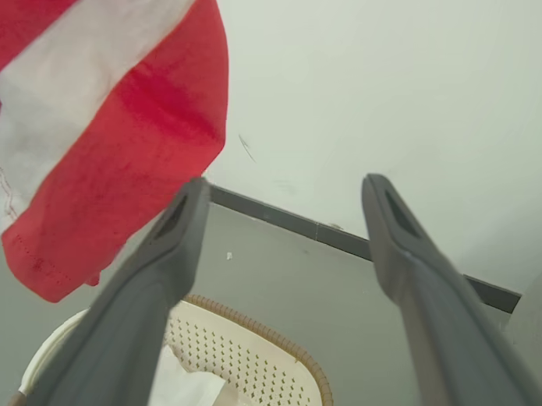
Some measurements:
Estimate how far from the lens the surface at (x=434, y=334) is. Answer in meters. Reply in plain English.
0.066 metres, roughly.
If you stretched a string from the surface at (x=250, y=218) straight to the surface at (x=31, y=305), how long would it be, in meters? Reply in plain English.
Close to 0.420 metres.
What's the depth of the surface at (x=487, y=150) in this frame, in meters? Reply in plain English.
0.494 metres, roughly.
What's the distance to the surface at (x=307, y=166) from the camera position, in meters? Reply in plain English.
The depth is 0.659 metres.
Next, the distance between the surface at (x=307, y=166) and the surface at (x=212, y=291). Answer in meters. Reply in plain English.
Around 0.271 metres.
Along the viewing direction, how far away is the surface at (x=250, y=218), in meters? Reply in plain English.
Roughly 0.810 metres from the viewpoint.
